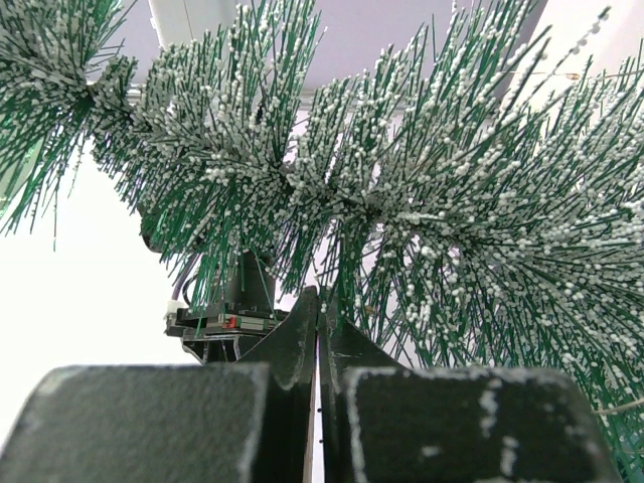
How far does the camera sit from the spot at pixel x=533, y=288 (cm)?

~12.5 centimetres

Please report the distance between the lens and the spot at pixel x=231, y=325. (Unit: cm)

~28.8 centimetres

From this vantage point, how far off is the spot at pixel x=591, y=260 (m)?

~0.121 metres

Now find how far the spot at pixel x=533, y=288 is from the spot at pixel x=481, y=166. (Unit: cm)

~4.5 centimetres

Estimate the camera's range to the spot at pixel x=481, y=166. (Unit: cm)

~11.0 centimetres

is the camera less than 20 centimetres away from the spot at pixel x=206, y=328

no

